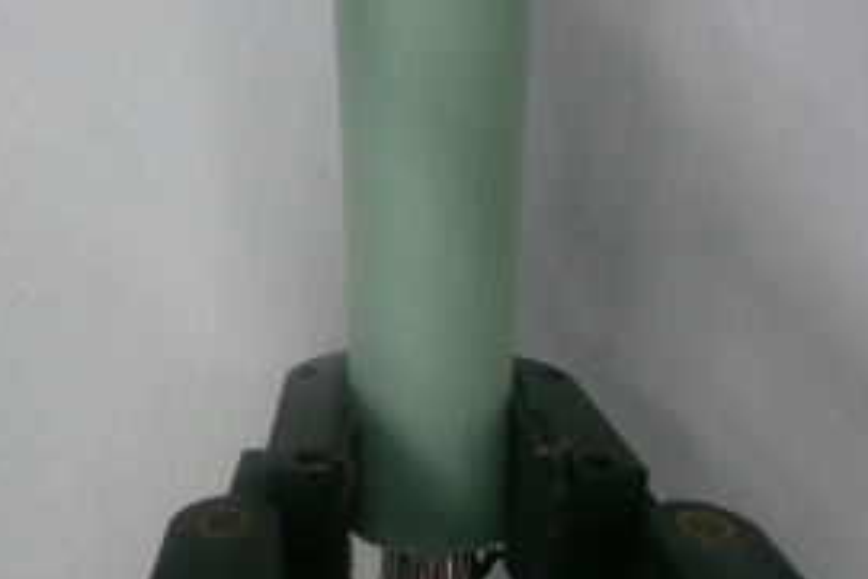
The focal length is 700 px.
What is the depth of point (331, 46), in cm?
13.9
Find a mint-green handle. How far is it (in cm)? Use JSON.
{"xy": [434, 55], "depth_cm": 7.8}
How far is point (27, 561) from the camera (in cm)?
14.7
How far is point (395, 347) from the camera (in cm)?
8.6
